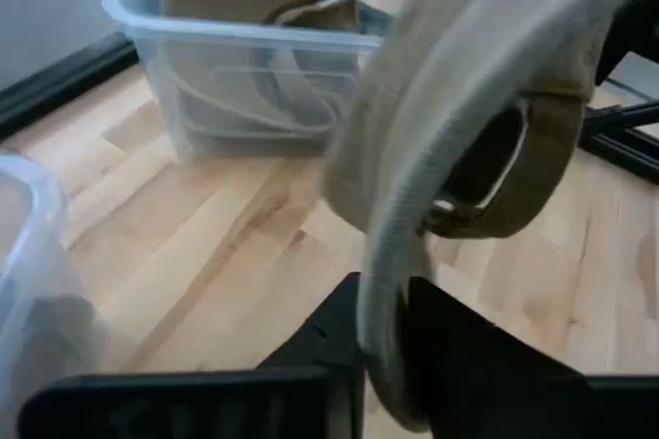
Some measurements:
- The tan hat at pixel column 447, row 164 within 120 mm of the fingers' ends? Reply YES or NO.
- YES.
